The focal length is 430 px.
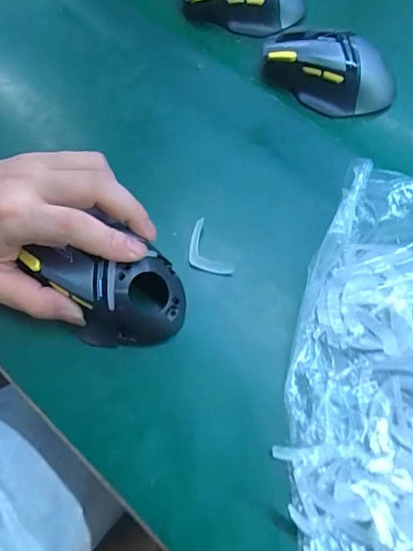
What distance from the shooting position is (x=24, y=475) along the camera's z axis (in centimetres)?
31.5

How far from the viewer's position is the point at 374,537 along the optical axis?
0.771 ft

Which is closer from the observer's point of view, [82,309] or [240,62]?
[82,309]

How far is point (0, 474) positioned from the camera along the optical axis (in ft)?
1.047

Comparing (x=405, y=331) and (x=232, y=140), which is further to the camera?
(x=232, y=140)

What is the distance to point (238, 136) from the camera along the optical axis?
35.8cm

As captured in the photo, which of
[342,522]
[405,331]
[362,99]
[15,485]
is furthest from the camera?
[362,99]

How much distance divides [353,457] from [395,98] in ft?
0.997

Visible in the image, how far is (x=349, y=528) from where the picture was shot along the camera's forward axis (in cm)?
23.7

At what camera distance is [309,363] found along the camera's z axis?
27.5 cm

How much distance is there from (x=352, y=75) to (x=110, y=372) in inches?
11.97

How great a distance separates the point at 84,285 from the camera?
10.44 inches

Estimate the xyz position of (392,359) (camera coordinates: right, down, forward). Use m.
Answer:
(0.119, 0.053, 0.272)

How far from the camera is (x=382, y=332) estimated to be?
275 millimetres

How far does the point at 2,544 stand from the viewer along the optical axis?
0.976 feet

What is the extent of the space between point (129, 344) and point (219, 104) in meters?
0.220

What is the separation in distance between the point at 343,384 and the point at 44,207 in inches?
8.32

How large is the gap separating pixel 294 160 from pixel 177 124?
10.4 centimetres

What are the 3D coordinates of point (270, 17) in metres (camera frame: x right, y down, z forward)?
(0.060, -0.243, 0.400)

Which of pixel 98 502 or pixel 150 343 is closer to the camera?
pixel 150 343

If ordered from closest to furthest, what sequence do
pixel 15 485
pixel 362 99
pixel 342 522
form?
pixel 342 522 < pixel 15 485 < pixel 362 99

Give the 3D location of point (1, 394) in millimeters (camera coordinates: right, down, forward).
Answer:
(-185, 107, 388)

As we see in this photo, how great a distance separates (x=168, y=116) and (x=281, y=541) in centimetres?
32.1
